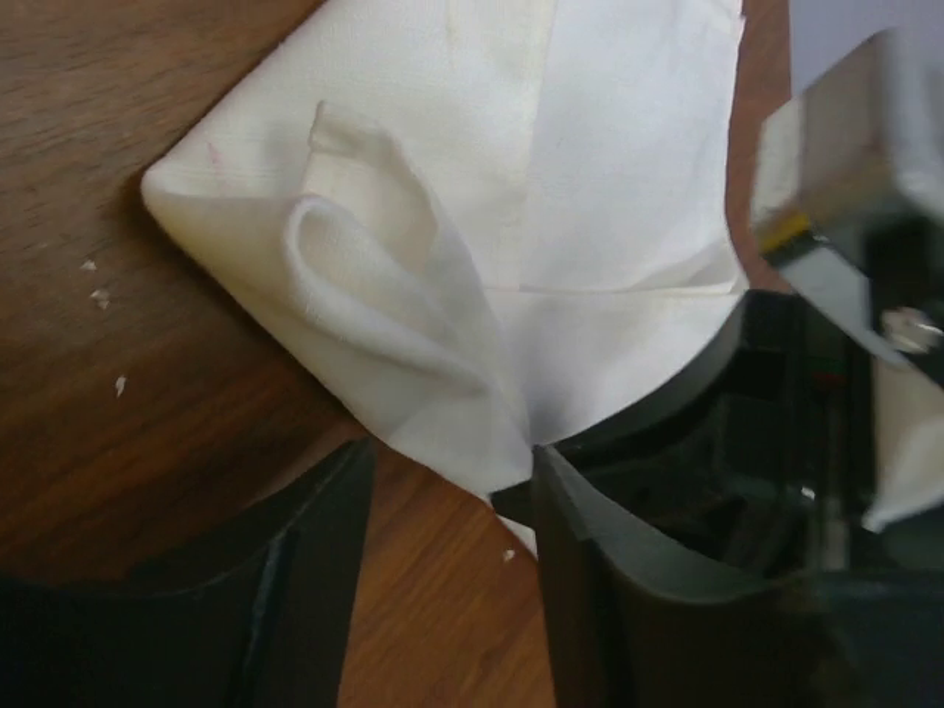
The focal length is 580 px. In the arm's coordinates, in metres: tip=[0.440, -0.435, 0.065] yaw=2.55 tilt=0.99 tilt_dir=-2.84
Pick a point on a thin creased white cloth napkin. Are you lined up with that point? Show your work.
Thin creased white cloth napkin: pixel (460, 198)
Going straight down, the gripper lands at: (383, 432)
Gap right in the image ≈ 0.035 m
Gap up in the image ≈ 0.070 m
Image right, in the arm's axes = (cos(yaw), sin(yaw)) = (cos(2.55), sin(2.55)) = (-0.830, 0.558)
Image up, in the arm's axes = (-sin(yaw), cos(yaw)) = (-0.558, -0.830)
Move = gap right × image right + gap up × image up = 0.035 × (-0.830, 0.558) + 0.070 × (-0.558, -0.830) = (-0.068, -0.039) m
New position = tip + move = (0.440, -0.435) + (-0.068, -0.039) = (0.372, -0.474) m
Length of the move = √((-0.068)² + (-0.039)²) = 0.078 m
Lined up (within 0.02 m)? 0.078 ≥ 0.02, so no
